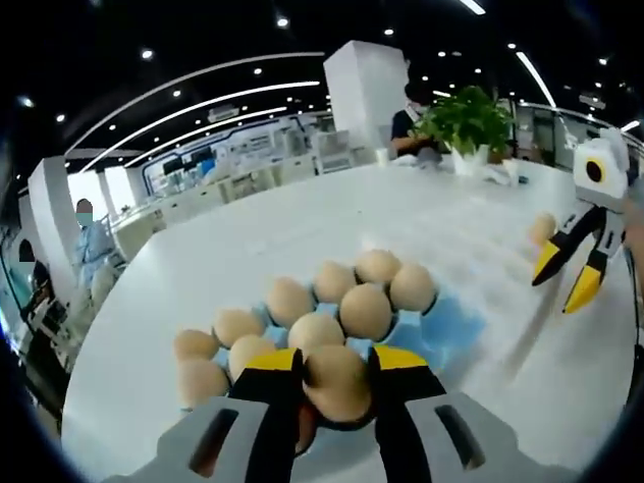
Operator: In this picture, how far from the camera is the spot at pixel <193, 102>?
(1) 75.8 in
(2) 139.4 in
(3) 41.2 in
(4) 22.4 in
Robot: (2)
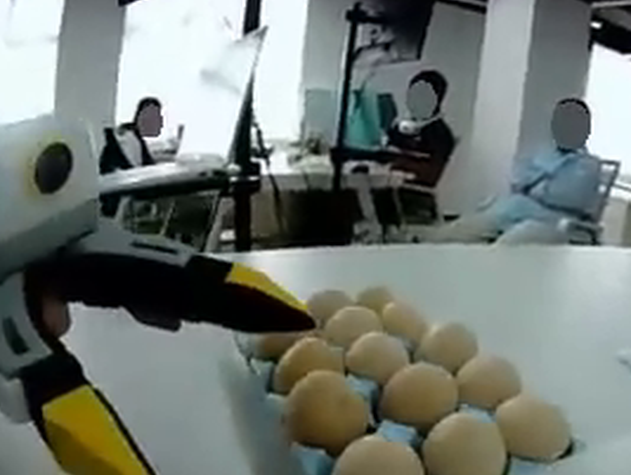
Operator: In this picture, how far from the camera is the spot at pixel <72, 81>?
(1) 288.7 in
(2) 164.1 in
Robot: (2)
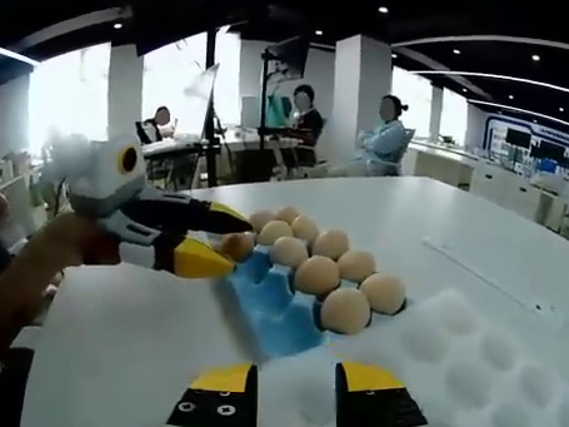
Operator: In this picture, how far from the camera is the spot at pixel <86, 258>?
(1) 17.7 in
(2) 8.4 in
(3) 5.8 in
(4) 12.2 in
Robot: (2)
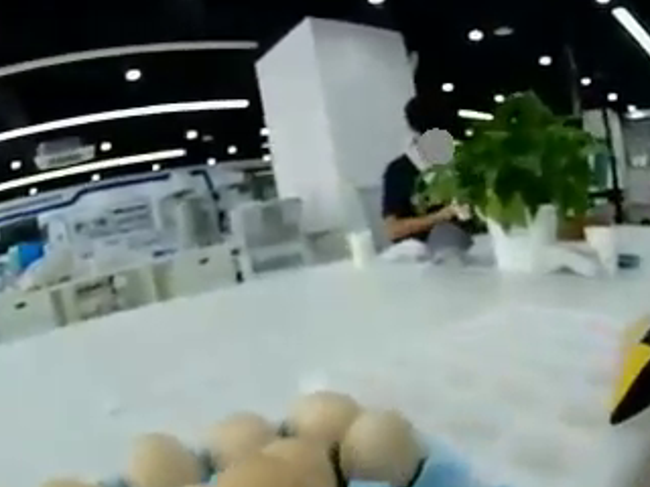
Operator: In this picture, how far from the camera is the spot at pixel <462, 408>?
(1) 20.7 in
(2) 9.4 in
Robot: (2)
